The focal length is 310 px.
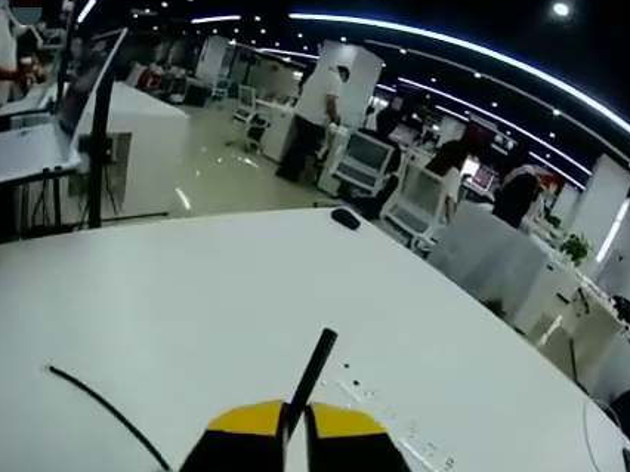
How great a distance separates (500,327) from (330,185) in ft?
10.935

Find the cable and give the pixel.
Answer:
(314,363)

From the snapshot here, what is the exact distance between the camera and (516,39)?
2.522 metres

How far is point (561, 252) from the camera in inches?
96.53

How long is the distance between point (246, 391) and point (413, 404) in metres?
0.263

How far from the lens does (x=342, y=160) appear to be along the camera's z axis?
2.919 meters

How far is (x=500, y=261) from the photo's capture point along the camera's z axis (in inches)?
42.89

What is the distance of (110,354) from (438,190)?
7.990 feet

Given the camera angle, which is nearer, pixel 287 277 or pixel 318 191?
pixel 287 277

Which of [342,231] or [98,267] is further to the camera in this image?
[342,231]

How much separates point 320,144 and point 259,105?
164.5cm

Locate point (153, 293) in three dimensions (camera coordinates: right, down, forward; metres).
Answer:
(-0.260, 0.088, 0.447)

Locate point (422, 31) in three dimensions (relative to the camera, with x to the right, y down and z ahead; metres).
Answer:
(1.501, -2.882, 3.508)

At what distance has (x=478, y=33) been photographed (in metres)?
2.915

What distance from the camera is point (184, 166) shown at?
132.38 inches

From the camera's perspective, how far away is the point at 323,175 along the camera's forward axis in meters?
3.962

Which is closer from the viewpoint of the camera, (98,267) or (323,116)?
(98,267)

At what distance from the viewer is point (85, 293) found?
38.3 cm
